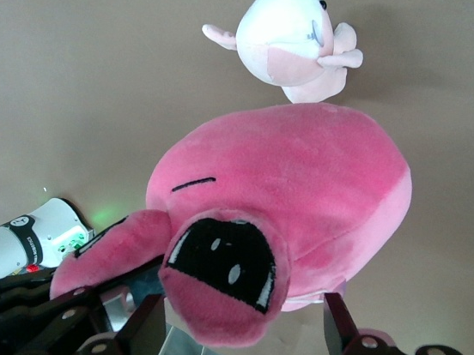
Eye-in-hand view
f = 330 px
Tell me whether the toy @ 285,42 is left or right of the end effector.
right
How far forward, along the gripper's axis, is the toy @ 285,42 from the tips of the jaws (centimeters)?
17.9 centimeters
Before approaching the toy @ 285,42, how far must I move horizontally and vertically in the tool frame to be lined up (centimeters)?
3.2 centimeters right and 17.7 centimeters up
